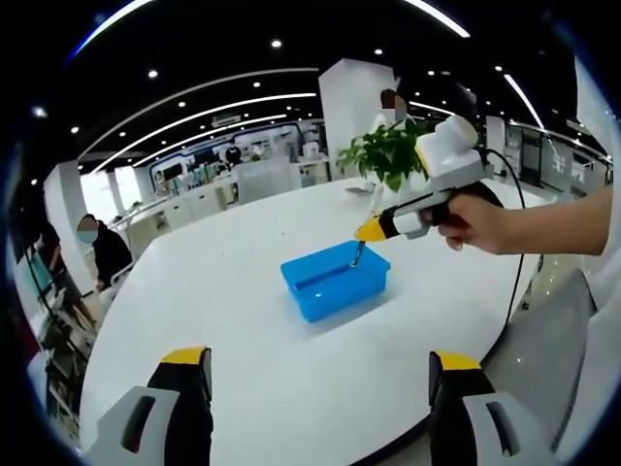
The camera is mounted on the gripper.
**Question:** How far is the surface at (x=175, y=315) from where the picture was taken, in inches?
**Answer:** ~14.2 inches

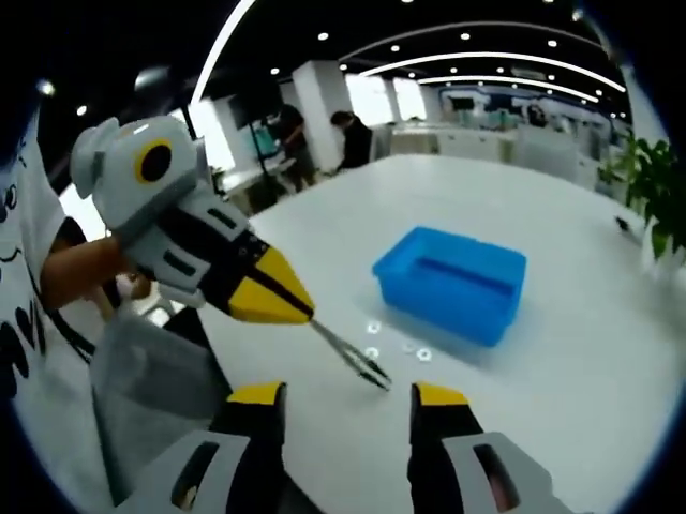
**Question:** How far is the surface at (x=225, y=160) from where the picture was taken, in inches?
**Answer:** ~141.3 inches

